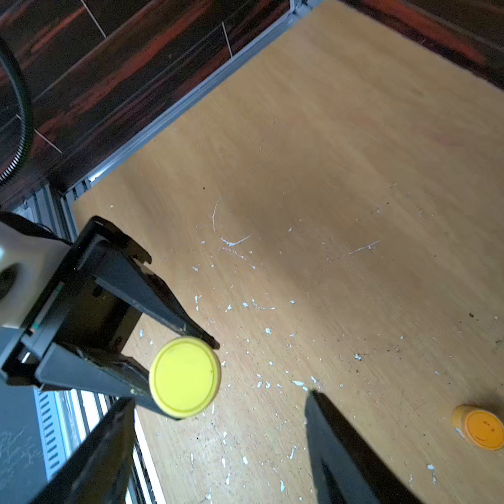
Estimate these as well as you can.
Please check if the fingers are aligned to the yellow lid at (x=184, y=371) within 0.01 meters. nope
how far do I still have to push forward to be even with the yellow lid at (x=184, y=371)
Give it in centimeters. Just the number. 3.2
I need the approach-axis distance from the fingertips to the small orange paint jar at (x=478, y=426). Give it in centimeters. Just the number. 11.4
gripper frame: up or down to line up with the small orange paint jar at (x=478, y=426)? down
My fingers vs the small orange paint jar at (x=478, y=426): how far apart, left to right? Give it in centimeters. right: 25.8
